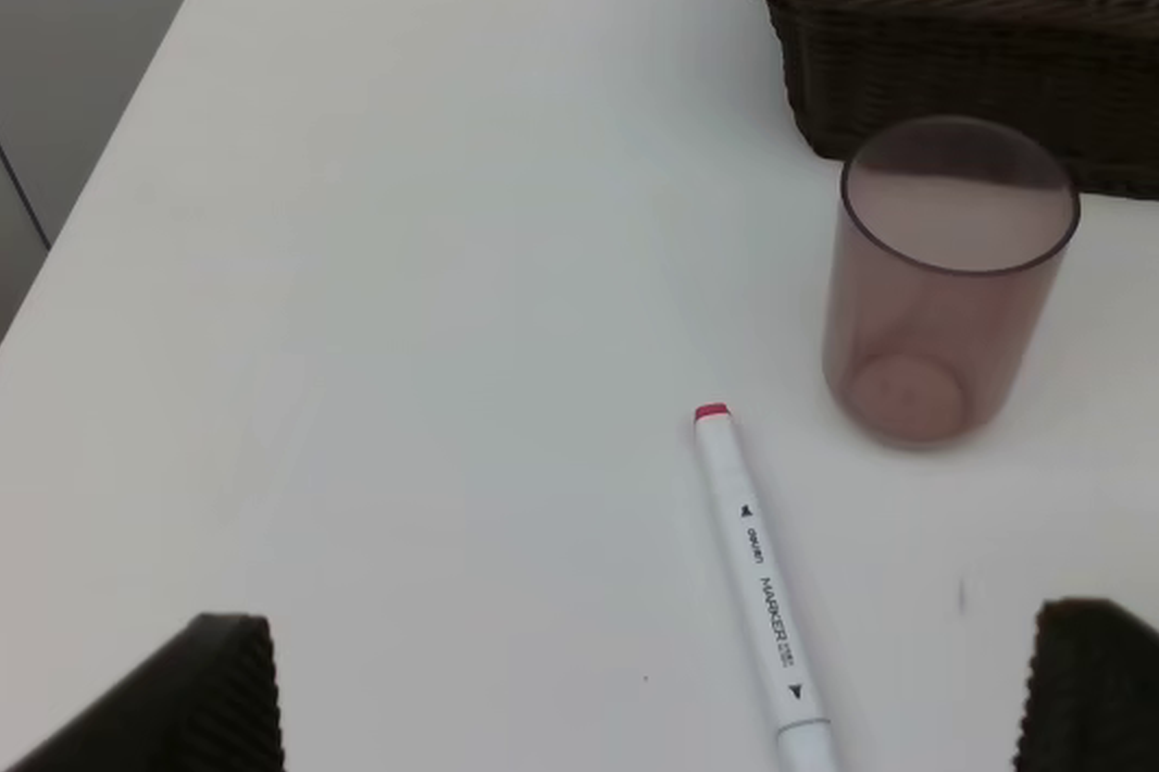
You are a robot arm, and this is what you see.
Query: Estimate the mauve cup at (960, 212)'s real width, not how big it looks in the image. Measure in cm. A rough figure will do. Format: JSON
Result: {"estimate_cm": 6}
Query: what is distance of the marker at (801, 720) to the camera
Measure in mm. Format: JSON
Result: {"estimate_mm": 338}
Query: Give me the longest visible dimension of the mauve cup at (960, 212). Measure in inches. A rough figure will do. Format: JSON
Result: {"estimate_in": 4}
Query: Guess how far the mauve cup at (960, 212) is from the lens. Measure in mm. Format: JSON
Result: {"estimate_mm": 371}
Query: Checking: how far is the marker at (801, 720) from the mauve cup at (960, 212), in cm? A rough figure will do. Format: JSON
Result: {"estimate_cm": 14}
